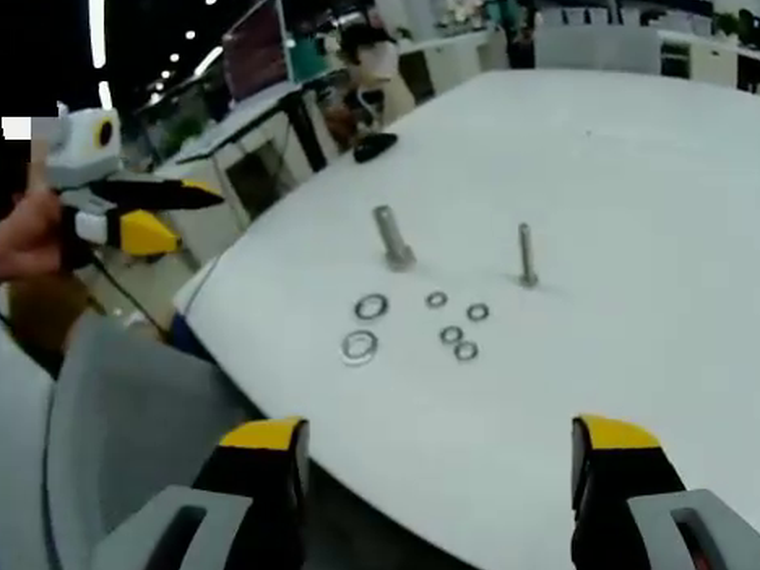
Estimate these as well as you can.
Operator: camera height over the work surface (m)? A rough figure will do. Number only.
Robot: 0.22
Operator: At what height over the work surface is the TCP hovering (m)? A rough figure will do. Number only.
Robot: 0.10
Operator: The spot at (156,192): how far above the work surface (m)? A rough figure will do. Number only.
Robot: 0.18
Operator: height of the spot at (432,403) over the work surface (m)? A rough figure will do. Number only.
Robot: 0.00
